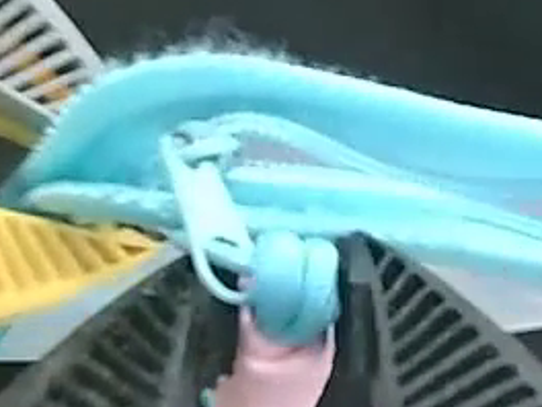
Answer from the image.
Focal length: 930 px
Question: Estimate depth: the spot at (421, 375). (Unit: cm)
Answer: 10.2 centimeters.

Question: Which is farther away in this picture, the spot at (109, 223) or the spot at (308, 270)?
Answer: The spot at (109, 223).

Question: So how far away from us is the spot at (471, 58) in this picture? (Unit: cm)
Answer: 42.3 centimeters.

